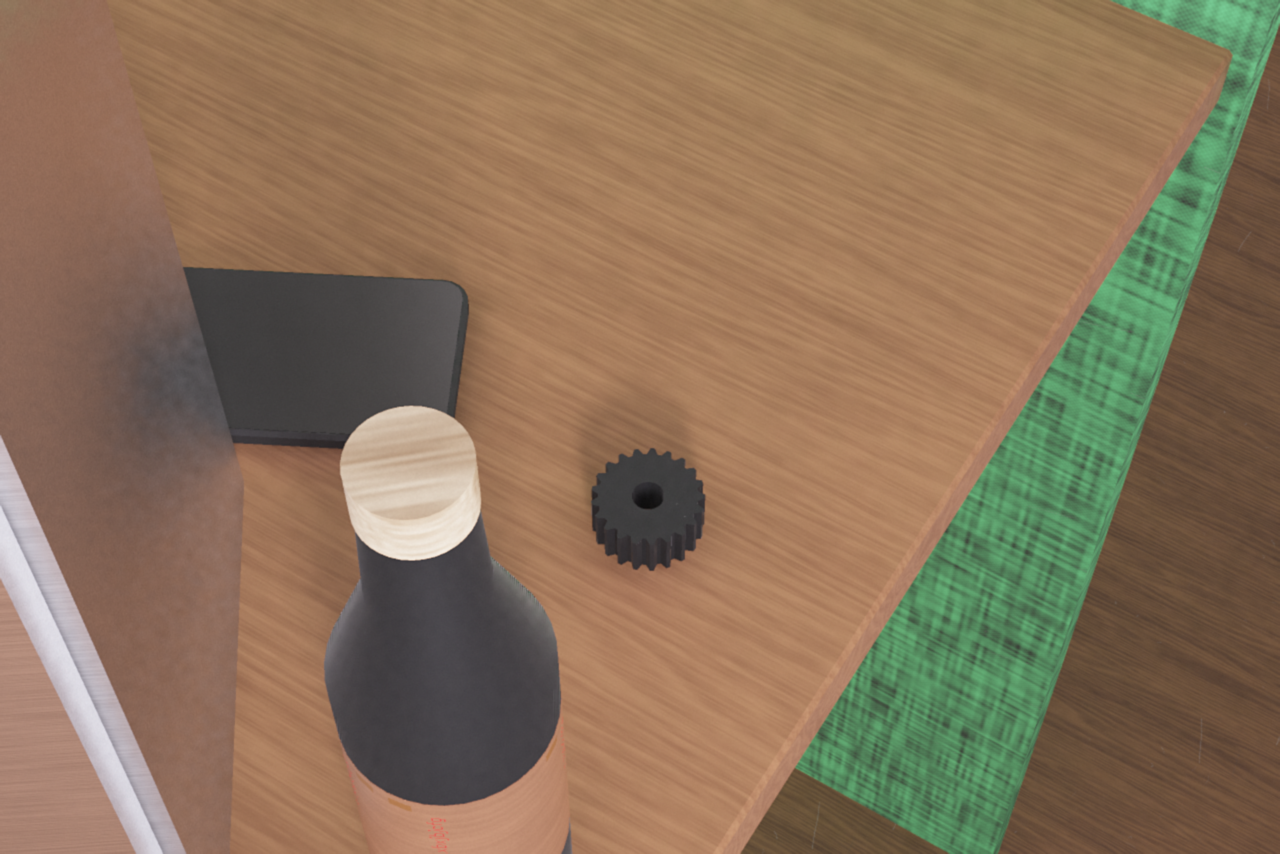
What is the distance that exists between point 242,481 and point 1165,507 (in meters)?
1.118

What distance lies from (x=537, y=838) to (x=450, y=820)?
42 millimetres

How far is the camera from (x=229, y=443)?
722 millimetres

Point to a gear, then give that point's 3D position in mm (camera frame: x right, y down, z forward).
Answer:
[654,493], at (5, 22, 735)

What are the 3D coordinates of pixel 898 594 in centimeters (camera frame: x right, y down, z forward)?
(8.9, 5.8, 74.6)

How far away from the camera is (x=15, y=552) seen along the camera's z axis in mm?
458

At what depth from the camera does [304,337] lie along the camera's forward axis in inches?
30.50

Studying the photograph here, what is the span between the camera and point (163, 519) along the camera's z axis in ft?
1.955

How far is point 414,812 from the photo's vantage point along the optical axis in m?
0.564

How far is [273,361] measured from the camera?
0.769 meters

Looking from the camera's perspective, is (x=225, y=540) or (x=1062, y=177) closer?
(x=225, y=540)

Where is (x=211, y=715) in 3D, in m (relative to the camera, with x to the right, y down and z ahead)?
(-0.129, 0.087, 0.655)

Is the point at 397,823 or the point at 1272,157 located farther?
the point at 1272,157

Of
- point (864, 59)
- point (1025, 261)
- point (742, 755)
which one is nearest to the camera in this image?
point (742, 755)

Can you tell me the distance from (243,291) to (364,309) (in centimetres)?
4.5

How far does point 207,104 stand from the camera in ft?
2.782

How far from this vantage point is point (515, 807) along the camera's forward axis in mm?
574

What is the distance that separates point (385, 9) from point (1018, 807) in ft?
2.985
